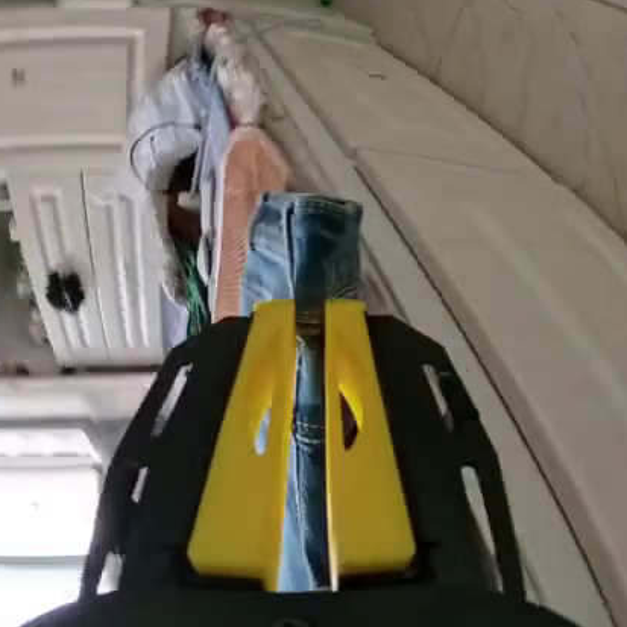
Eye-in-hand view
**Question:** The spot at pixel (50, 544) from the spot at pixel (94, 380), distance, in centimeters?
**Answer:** That's roughly 108.0 cm.

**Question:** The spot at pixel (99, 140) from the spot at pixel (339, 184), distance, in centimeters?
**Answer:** That's roughly 105.4 cm.

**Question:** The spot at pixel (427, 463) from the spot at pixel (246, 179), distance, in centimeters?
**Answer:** That's roughly 44.1 cm.

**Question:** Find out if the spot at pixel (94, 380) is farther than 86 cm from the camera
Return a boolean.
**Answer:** True

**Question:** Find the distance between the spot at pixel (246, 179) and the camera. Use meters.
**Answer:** 0.466 m from the camera.

